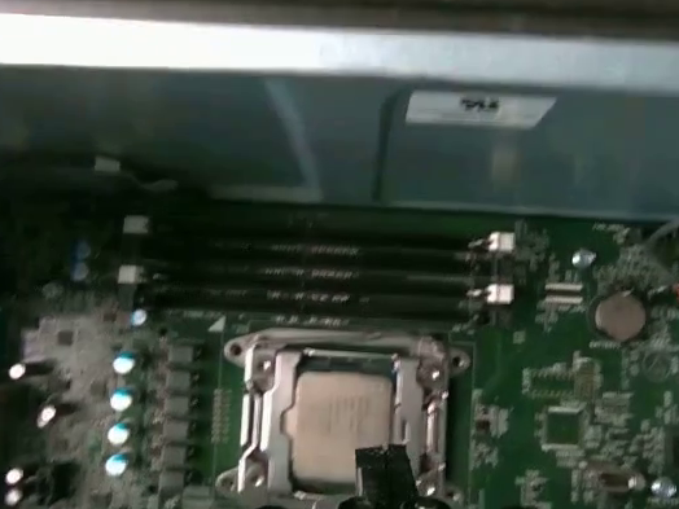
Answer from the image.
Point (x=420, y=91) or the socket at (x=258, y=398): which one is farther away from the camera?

the socket at (x=258, y=398)

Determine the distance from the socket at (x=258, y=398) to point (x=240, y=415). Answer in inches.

0.5 in

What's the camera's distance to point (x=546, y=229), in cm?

22.0 cm

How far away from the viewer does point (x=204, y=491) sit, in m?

0.213 m

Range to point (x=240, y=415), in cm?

21.5 cm

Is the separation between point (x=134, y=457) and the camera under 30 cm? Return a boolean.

true

